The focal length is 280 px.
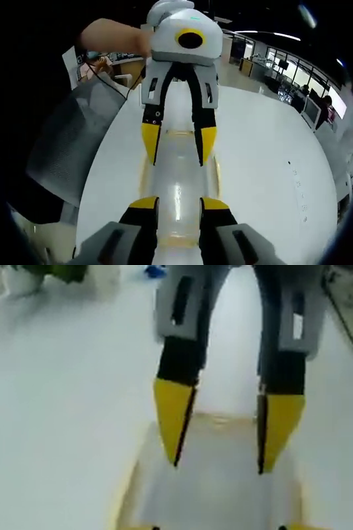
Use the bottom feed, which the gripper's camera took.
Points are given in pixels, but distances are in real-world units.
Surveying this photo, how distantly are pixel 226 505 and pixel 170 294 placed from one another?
0.177 metres

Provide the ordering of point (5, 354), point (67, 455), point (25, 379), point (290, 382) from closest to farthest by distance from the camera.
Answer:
point (290, 382) → point (67, 455) → point (25, 379) → point (5, 354)

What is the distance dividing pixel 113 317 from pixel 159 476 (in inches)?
13.54

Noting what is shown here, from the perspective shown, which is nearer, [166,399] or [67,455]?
[166,399]

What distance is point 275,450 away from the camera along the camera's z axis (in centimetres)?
15.0

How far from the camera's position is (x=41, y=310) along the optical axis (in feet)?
1.798

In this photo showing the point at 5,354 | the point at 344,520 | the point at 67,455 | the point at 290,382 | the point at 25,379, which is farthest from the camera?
the point at 5,354

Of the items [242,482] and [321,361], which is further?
[321,361]

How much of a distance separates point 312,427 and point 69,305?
526 millimetres

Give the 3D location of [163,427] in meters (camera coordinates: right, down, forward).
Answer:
(-0.007, 0.016, 0.153)

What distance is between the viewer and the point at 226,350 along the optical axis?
407 mm

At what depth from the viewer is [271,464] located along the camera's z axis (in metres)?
0.153

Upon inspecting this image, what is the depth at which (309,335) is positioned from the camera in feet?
0.453

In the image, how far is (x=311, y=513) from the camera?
0.702ft

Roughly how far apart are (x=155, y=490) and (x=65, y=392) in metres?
0.182

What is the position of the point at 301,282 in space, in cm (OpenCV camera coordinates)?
(6.7, -6.4, 13.4)

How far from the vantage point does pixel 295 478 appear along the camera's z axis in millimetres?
243

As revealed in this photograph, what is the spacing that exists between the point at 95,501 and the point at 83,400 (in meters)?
0.138

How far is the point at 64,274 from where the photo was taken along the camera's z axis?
52.8 centimetres

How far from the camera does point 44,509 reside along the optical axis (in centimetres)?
22.3

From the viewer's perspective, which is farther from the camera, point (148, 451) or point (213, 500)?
point (148, 451)

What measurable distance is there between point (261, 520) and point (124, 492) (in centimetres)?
12.2

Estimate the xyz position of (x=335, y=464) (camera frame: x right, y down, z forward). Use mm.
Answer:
(162, 71, 251)
